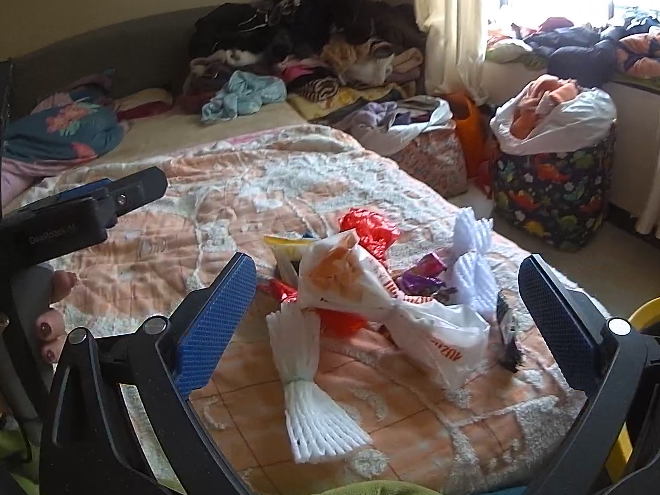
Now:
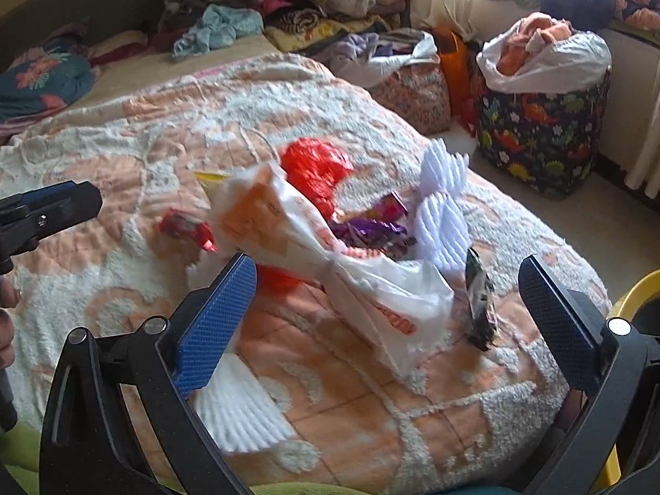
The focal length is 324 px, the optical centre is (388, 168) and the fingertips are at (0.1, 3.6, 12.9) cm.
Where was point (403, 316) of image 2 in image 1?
[451, 346]
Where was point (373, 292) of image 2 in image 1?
[430, 327]
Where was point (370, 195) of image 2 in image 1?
[411, 256]
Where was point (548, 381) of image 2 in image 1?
[568, 395]
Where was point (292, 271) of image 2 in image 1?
[364, 315]
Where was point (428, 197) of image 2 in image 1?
[462, 256]
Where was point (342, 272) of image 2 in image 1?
[405, 314]
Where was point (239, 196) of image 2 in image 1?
[323, 257]
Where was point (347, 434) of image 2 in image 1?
[408, 442]
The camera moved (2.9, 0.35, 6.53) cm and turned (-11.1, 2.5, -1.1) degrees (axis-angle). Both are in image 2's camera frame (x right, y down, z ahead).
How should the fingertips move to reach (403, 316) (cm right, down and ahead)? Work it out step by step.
In image 1: (451, 346)
Lens distortion: too large to triangulate
Depth by eye ≈ 18.5 cm
Right of the camera ≈ 0.9 cm
Down from the camera ≈ 9.2 cm
From the fingertips = (right, down, depth) - fingertips = (0.9, 9.2, 18.5) - (0.1, 3.6, 12.9) = (0.8, 5.6, 5.6) cm
Would the fingertips close on that exact spot? no
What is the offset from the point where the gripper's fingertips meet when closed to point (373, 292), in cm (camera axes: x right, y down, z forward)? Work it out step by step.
In image 1: (430, 327)
Lens distortion: too large to triangulate
Depth by eye ≈ 18.4 cm
Right of the camera ≈ -0.9 cm
Down from the camera ≈ 7.4 cm
From the fingertips = (right, down, depth) - fingertips = (-0.9, 7.4, 18.4) - (0.1, 3.6, 12.9) = (-1.0, 3.8, 5.5) cm
Would the fingertips close on that exact spot? no
